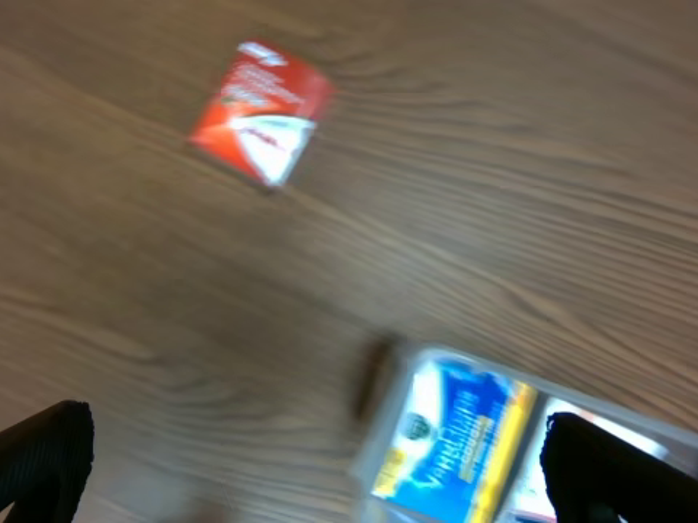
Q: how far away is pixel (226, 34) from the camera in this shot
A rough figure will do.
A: 0.36 metres
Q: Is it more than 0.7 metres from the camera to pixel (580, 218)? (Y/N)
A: N
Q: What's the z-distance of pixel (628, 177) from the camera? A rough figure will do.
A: 0.39 metres
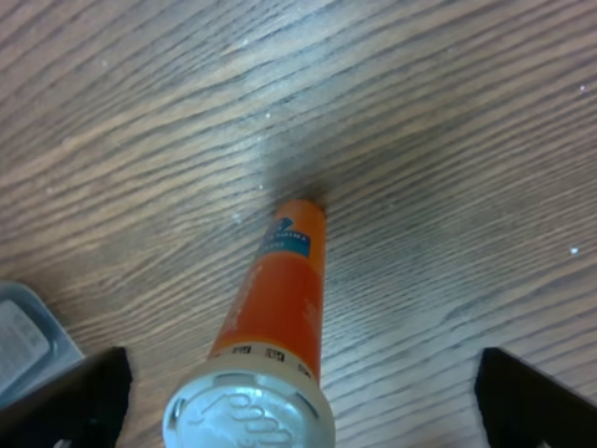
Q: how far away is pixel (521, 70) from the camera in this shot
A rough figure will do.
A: 0.18 metres
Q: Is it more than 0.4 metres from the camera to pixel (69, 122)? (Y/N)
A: N
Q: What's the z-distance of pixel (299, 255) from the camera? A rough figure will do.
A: 0.14 metres
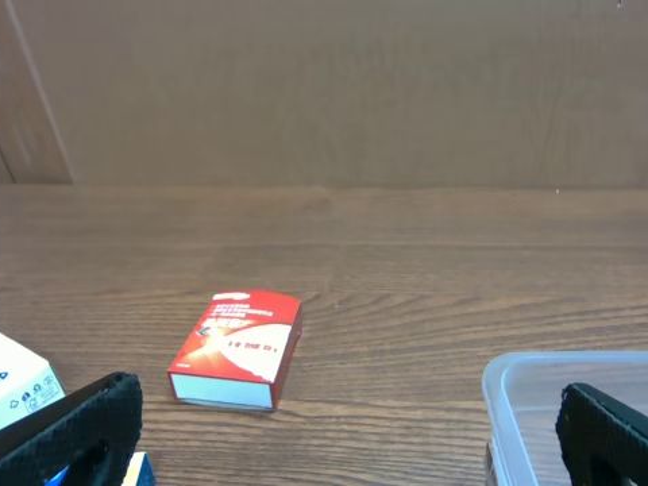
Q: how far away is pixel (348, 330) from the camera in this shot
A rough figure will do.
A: 0.36 metres
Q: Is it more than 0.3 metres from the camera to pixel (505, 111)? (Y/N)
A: Y
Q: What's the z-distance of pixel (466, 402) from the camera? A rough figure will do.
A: 0.29 metres
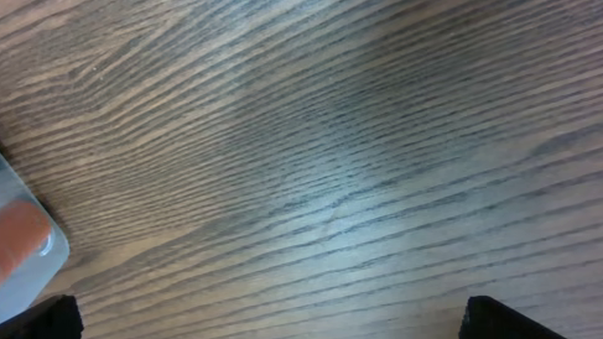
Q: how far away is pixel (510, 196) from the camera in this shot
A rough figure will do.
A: 0.17 metres
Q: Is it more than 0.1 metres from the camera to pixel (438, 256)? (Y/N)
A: Y
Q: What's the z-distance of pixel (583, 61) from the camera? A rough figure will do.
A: 0.14 metres
